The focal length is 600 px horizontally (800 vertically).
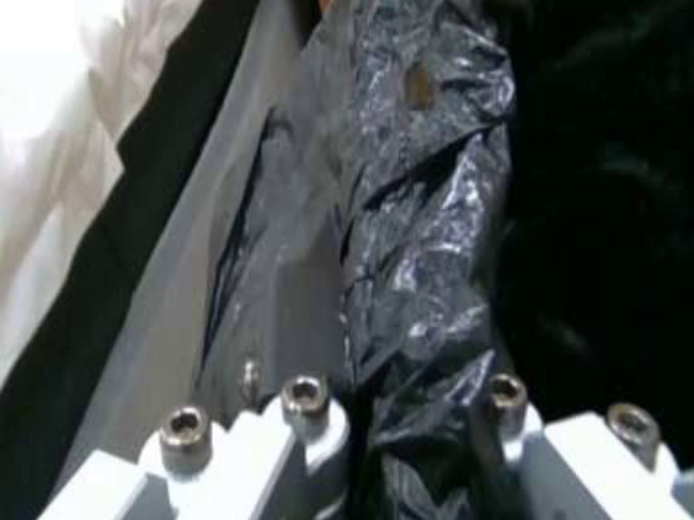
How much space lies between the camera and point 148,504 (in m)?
0.081

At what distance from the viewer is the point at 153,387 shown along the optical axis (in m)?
0.606

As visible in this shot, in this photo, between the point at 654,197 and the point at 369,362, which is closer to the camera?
the point at 369,362

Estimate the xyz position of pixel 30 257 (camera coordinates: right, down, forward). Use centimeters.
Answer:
(-24.2, -0.2, 43.9)

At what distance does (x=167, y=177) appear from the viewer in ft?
2.343

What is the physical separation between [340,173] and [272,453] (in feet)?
0.173

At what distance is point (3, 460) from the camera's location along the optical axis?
0.437 meters

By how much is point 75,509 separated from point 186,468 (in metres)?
0.017

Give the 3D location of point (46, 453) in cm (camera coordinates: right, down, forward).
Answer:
(-25.0, 12.0, 47.9)

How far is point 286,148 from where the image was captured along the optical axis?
0.153 meters

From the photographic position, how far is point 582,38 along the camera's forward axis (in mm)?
166

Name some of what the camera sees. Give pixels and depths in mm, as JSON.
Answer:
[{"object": "bag", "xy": [681, 122], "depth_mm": 186}]

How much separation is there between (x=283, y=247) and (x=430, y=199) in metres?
0.035

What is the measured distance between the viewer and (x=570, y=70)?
0.171 metres

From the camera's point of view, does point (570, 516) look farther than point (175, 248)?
No

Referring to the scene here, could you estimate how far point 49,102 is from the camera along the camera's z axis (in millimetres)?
442

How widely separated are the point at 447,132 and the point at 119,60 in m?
0.515

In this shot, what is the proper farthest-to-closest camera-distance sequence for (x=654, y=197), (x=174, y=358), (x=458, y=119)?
(x=174, y=358) → (x=654, y=197) → (x=458, y=119)
